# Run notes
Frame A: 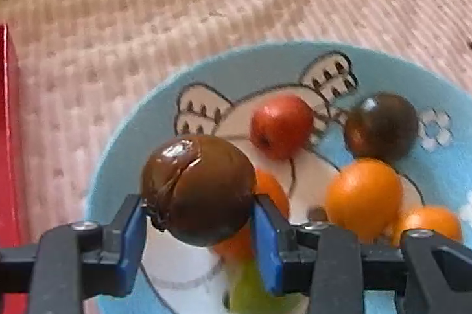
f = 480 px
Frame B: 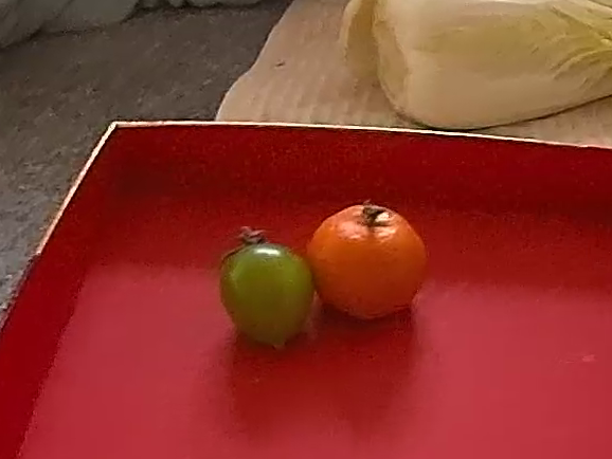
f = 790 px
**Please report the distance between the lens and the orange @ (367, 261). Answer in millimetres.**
258

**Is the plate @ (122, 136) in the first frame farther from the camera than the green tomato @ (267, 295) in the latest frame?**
No.

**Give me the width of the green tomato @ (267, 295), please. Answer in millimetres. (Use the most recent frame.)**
34

